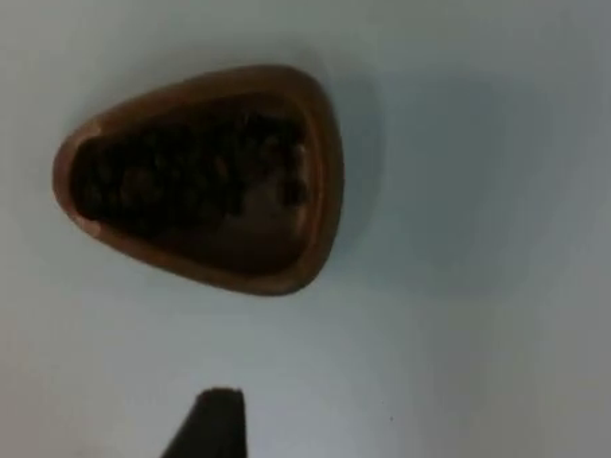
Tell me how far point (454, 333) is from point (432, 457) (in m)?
0.044

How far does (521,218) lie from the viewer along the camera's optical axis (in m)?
0.279

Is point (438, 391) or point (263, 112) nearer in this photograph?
point (263, 112)

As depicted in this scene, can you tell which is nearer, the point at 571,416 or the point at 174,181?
the point at 174,181

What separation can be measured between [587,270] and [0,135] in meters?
0.202

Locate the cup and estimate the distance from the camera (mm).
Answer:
(203,182), 262 mm

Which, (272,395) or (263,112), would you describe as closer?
(263,112)

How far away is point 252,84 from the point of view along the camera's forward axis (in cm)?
24.9

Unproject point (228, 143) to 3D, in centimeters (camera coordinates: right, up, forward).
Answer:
(-2.5, 2.7, 26.1)

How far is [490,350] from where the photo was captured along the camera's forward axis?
28.3 centimetres

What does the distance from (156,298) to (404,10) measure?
12.8 cm

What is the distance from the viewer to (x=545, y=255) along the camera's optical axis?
0.281 m

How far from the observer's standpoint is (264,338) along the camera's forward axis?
28.1 centimetres

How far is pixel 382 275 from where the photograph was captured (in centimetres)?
28.0

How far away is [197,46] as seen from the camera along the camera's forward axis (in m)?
0.273

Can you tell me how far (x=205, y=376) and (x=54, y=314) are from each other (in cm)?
5.6

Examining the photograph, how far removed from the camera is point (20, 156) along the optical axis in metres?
0.275

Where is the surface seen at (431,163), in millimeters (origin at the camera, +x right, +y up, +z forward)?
(42, 22, 278)
